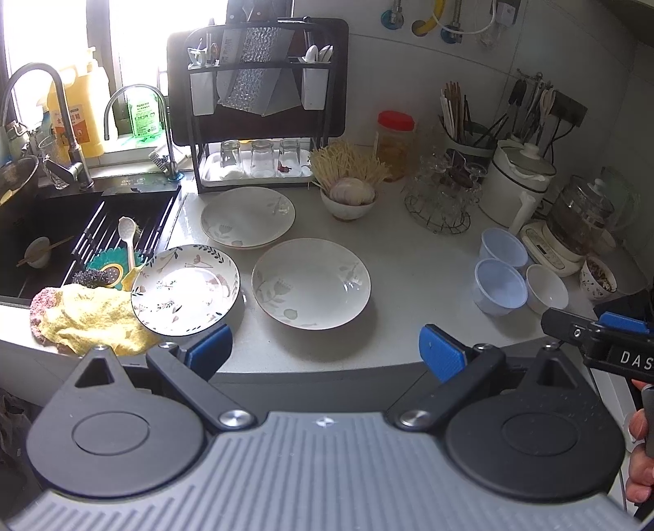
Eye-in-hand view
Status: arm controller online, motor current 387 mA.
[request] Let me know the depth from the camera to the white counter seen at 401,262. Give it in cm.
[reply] Approximately 57.6 cm.
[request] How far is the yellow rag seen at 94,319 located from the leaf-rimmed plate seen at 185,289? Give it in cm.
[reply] The distance is about 17.3 cm.
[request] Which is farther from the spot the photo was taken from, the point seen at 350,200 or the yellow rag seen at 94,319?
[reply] It would be the point seen at 350,200.
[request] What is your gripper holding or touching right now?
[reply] The gripper does not appear to be holding or touching anything.
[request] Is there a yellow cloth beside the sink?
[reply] Yes, there is.
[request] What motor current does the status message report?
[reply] 387 mA
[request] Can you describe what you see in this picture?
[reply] A kitchen counter by a window holds plates, bowls, glasses and utensils, with a dark sink on the left and gripper parts in the foreground.
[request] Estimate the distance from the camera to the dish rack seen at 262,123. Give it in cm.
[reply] Depth: 62.0 cm.
